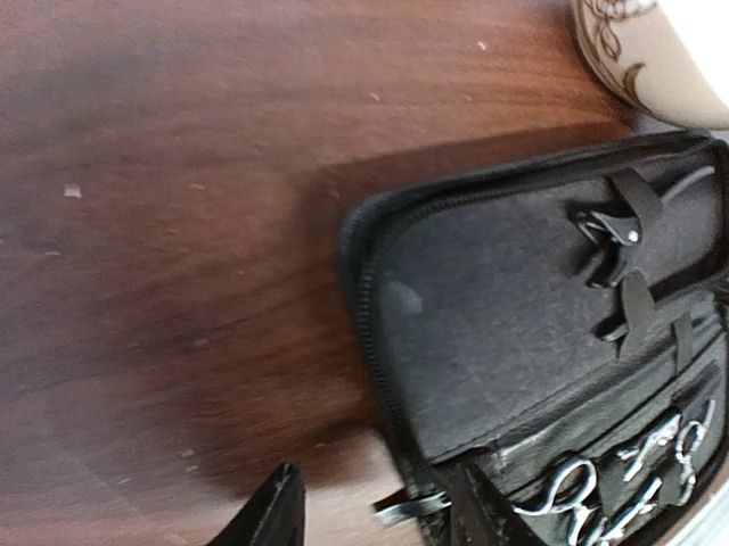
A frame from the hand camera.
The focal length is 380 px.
### Determine the vertical component, in the gripper camera image, of the black case at [517, 358]'s offset from the gripper's pointing line.
1.2 centimetres up

### Would you need to slide right to line up with the black case at [517, 358]?
yes

### By how much should the gripper move forward to bring its tips level with the black case at [517, 358]?
4.0 centimetres

